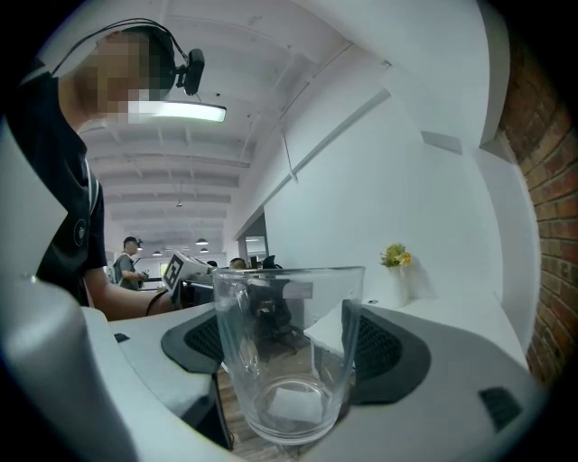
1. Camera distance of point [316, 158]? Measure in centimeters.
130.5 cm
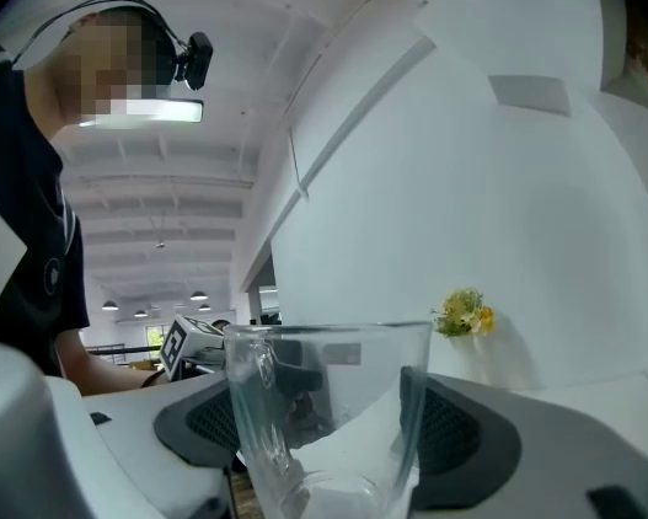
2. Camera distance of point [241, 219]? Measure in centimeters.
379.3 cm
